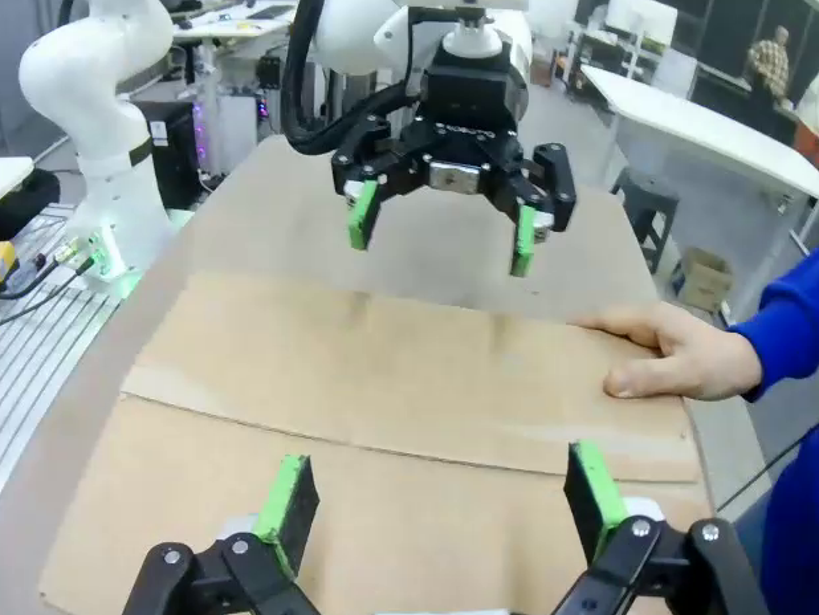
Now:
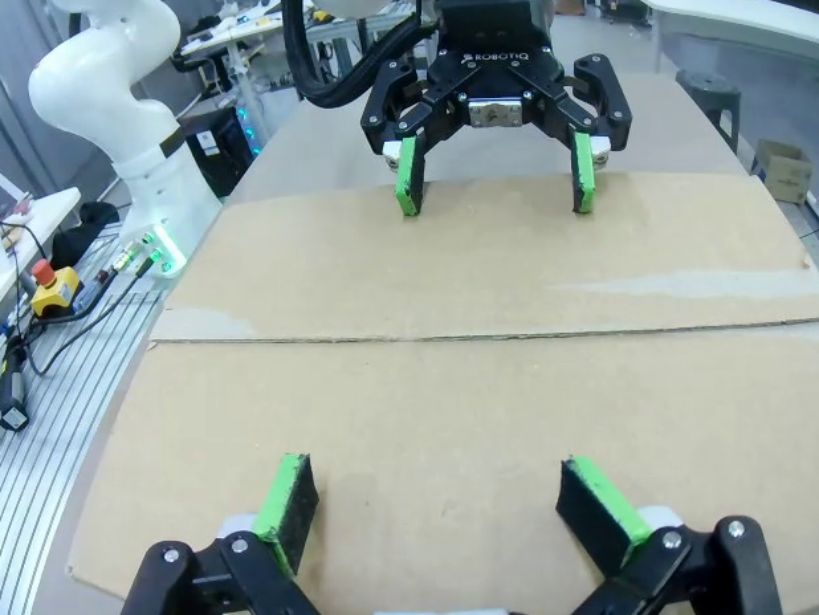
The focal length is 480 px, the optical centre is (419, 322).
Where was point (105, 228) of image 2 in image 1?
[48, 206]
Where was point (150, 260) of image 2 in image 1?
[91, 260]
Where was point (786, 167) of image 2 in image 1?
[707, 277]
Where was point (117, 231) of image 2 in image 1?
[61, 215]
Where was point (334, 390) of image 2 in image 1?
hidden
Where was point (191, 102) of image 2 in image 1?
[150, 81]
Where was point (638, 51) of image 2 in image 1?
[593, 131]
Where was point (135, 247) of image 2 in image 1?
[80, 243]
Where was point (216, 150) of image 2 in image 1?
[165, 142]
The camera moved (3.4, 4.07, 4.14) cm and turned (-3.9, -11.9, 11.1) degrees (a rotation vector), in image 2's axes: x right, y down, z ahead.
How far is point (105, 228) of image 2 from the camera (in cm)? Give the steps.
Match in image 1: (48, 206)
Lens distortion: too large to triangulate
Estimated depth ~ 85.5 cm
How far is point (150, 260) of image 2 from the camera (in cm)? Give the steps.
Match in image 1: (91, 260)
Lens distortion: too large to triangulate
Estimated depth ~ 63.8 cm
